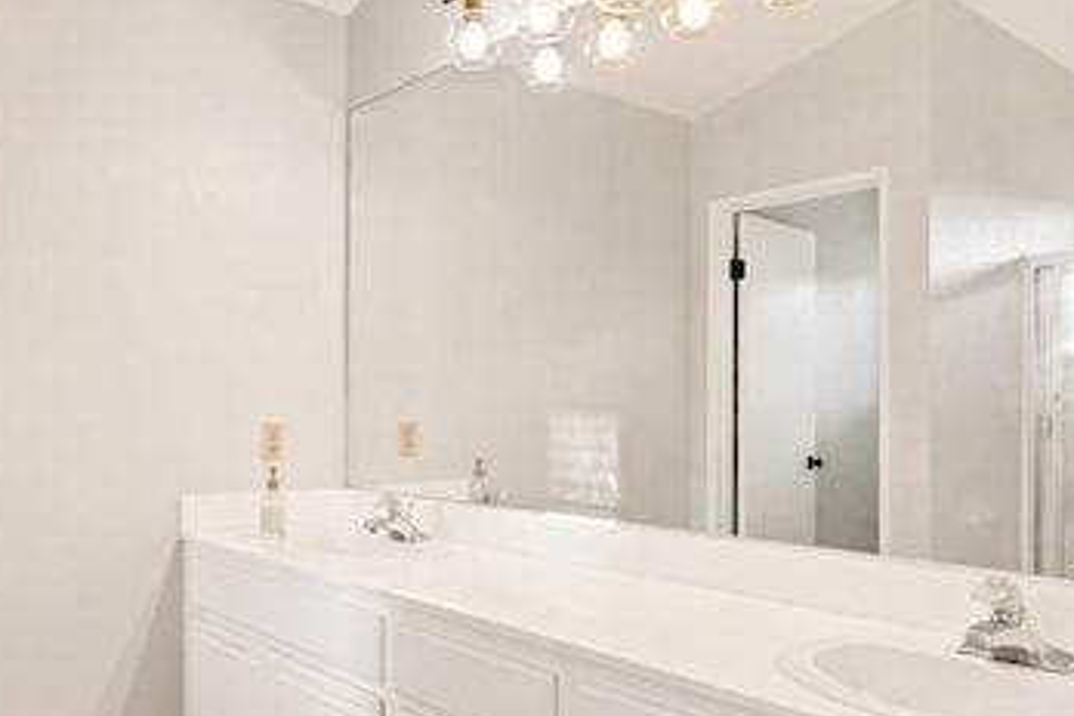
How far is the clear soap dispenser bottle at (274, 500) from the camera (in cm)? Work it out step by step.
Edge pixels: (273, 463), (273, 538)
Real span ≈ 21.0 cm
Apparent span = 538 − 463 = 75 px
Focal length ≈ 950 px
Depth = focal length × real span ÷ apparent span = 950 × 21.0 ÷ 75 = 266.0 cm
